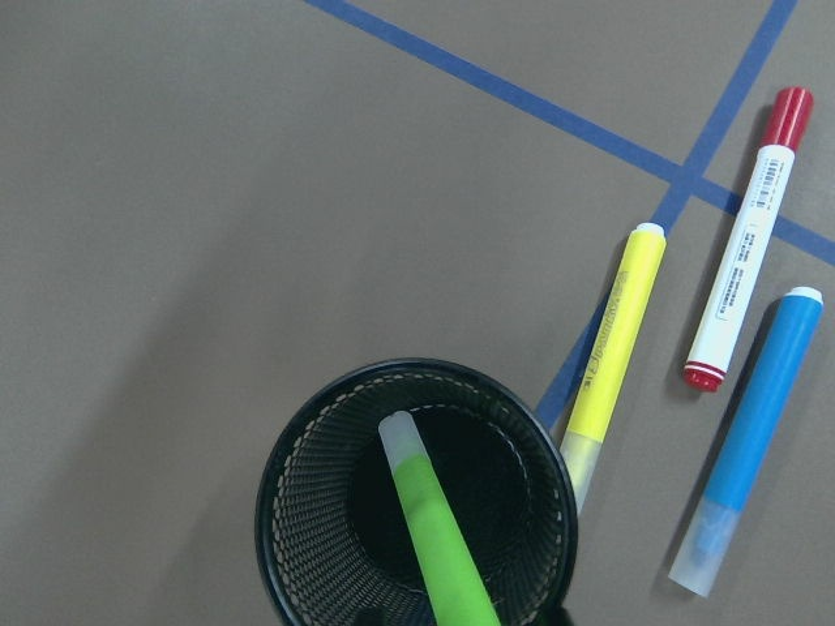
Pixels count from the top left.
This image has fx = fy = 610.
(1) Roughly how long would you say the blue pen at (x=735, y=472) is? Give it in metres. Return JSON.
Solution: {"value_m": 0.131}
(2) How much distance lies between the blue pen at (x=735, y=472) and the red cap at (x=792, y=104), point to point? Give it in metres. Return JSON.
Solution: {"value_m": 0.164}
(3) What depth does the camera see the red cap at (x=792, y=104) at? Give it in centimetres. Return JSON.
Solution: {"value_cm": 26.8}
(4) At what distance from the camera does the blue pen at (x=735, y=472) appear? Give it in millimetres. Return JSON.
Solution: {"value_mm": 238}
